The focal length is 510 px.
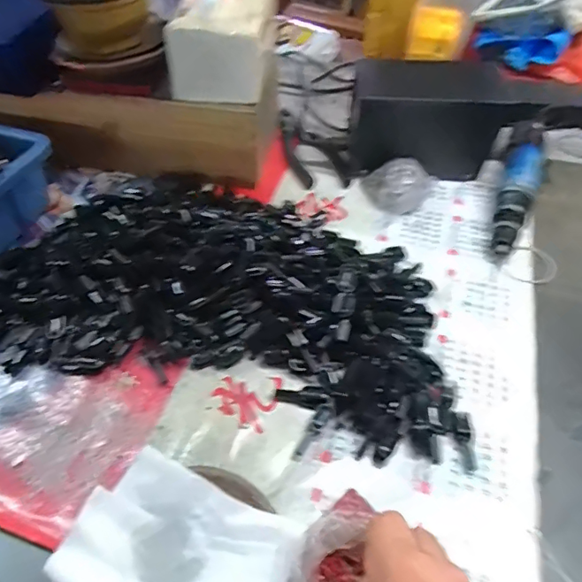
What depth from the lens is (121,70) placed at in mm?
506

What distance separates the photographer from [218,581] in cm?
31.4

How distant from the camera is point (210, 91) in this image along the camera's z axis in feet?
1.684

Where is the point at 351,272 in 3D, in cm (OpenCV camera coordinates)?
(5.4, -1.6, 45.6)

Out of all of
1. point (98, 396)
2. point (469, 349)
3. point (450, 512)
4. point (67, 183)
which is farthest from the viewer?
point (67, 183)

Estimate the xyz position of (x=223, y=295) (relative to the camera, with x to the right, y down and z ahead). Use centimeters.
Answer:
(-5.7, 0.4, 43.1)

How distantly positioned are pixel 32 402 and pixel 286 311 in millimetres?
214

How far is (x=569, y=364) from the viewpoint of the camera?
43.4cm

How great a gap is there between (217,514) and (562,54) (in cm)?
71.8

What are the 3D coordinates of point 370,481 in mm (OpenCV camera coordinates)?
(56, 135, 370)

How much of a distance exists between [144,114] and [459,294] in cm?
37.2

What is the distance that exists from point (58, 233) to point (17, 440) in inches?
8.80

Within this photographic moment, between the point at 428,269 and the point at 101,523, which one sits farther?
the point at 428,269

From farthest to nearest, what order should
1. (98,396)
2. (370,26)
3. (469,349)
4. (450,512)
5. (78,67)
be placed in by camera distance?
(370,26) → (78,67) → (469,349) → (98,396) → (450,512)

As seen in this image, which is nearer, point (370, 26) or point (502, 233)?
point (502, 233)

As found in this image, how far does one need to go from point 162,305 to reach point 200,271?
44mm

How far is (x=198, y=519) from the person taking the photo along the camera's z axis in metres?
0.338

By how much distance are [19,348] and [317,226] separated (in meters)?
0.302

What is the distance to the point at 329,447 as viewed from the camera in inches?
15.04

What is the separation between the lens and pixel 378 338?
16.41 inches

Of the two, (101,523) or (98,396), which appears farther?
(98,396)

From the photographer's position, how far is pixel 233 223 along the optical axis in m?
0.480

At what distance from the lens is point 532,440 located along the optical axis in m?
0.390
